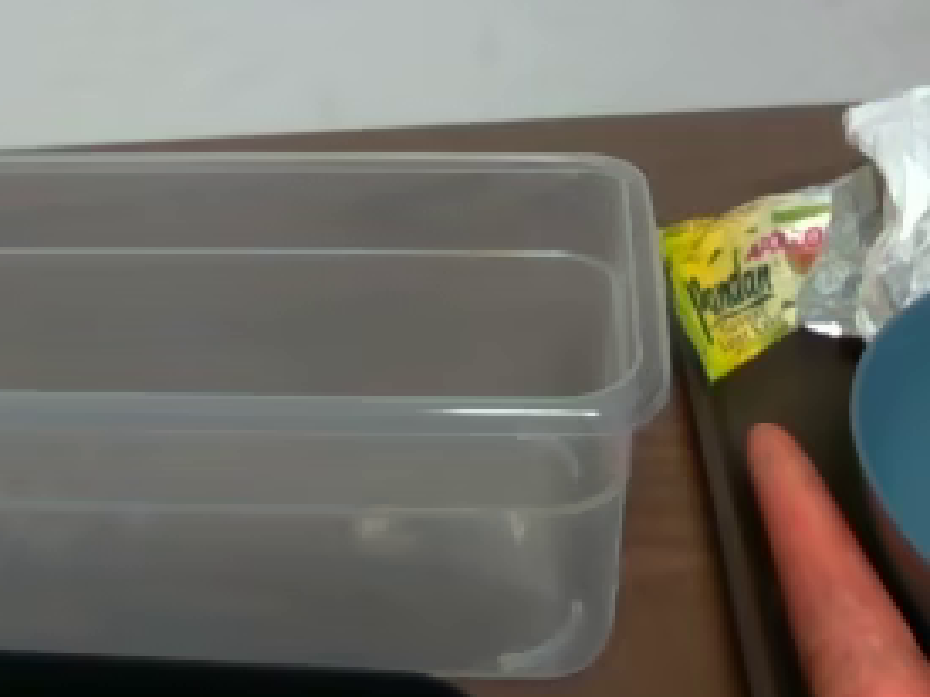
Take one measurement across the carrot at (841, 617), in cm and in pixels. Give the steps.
Real size ≈ 2.5 cm
Opposite edges: (796, 640), (887, 594)
Size in pixels = √((887 - 796)² + (640 - 594)²) = 102 px
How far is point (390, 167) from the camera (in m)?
0.347
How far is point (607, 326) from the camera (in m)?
0.323
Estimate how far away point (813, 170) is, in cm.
55.1
